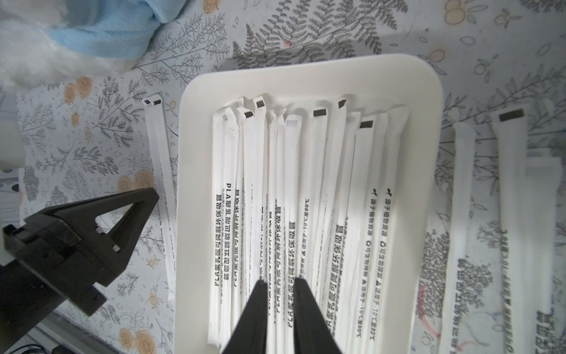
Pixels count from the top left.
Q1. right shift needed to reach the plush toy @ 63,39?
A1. no

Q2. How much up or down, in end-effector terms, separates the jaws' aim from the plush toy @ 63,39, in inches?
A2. 4.4 inches up

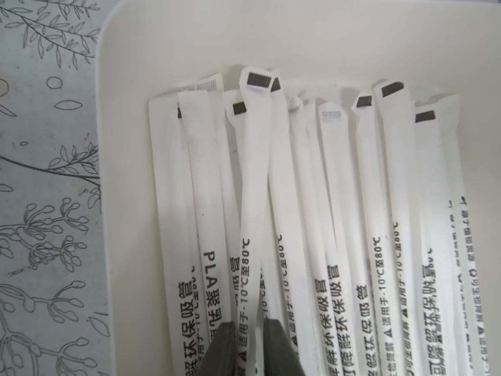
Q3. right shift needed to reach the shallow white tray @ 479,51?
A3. yes

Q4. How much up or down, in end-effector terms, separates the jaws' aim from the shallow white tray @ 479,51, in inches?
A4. 3.9 inches up

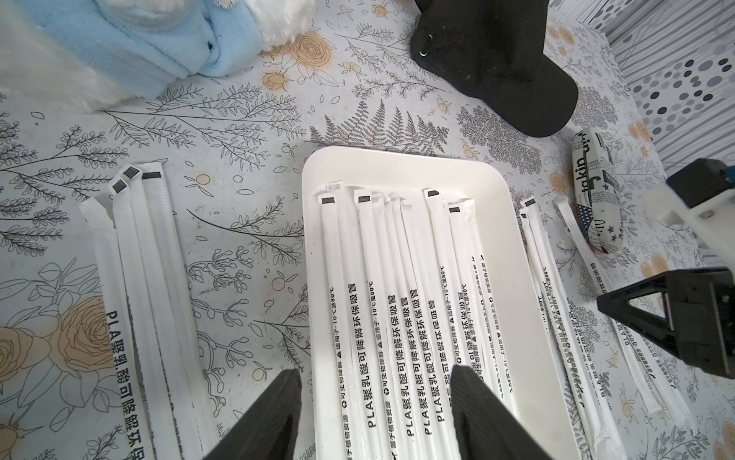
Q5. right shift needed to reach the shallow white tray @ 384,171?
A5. yes

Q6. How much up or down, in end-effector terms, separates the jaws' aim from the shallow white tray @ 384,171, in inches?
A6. 1.2 inches up

